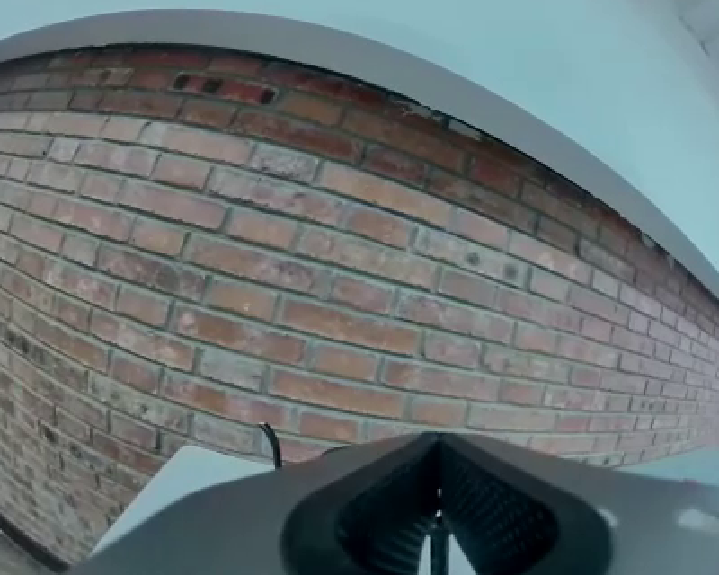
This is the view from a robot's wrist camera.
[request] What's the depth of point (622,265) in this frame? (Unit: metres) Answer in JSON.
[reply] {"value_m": 0.463}
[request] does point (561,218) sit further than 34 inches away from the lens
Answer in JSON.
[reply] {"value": false}
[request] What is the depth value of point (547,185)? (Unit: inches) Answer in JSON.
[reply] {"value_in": 18.1}
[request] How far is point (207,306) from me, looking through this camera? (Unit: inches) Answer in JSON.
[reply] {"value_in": 17.1}
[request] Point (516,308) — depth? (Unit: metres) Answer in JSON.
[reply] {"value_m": 0.453}
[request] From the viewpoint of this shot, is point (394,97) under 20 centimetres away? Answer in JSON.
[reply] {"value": false}
